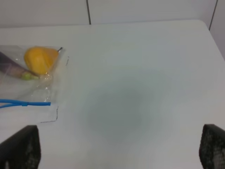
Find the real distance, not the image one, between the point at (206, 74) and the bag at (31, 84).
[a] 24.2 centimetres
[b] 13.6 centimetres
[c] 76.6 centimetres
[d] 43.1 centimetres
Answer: d
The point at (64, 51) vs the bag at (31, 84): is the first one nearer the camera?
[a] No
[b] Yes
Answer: a
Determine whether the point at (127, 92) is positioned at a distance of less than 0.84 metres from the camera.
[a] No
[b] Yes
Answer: b
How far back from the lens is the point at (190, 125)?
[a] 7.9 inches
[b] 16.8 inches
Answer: b
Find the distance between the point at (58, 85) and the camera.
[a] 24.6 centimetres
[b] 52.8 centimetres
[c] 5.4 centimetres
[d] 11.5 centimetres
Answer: b
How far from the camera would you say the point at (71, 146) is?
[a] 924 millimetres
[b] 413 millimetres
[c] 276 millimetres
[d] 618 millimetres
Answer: b
